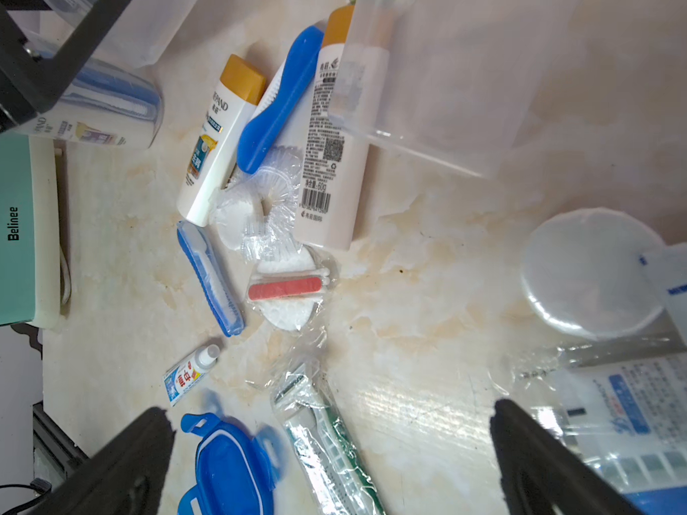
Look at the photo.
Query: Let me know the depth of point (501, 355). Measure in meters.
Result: Looks like 0.158 m.
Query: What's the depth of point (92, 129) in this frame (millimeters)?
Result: About 283 mm.
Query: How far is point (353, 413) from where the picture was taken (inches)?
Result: Depth: 8.2 in.
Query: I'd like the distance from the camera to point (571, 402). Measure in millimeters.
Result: Its depth is about 136 mm.
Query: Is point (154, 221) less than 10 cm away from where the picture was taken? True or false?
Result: false
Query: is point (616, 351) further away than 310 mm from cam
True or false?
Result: false
